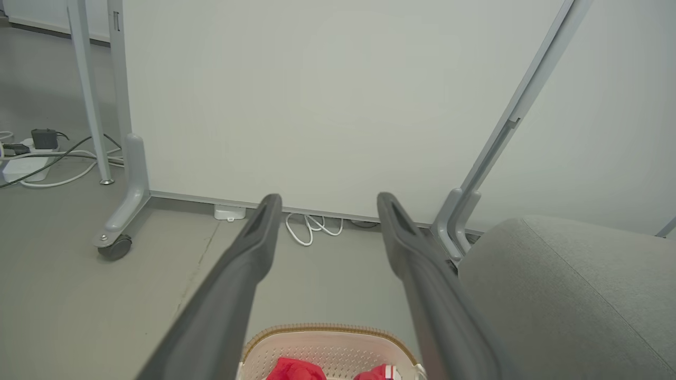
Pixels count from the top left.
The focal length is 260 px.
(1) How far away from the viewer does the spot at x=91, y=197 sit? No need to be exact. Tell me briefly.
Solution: About 29 inches.
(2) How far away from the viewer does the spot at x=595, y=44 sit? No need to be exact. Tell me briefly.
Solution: About 26 inches.
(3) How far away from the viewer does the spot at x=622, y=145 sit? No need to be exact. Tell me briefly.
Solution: About 33 inches.
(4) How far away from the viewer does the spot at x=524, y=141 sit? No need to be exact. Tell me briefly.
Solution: About 31 inches.
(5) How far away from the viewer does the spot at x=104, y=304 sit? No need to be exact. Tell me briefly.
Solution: About 20 inches.
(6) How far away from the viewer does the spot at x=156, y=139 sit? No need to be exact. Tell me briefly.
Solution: About 25 inches.
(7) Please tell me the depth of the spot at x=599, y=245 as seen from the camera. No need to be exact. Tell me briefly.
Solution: Somewhere near 19 inches.
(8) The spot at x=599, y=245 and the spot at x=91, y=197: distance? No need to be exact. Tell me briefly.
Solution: 51 inches or so.
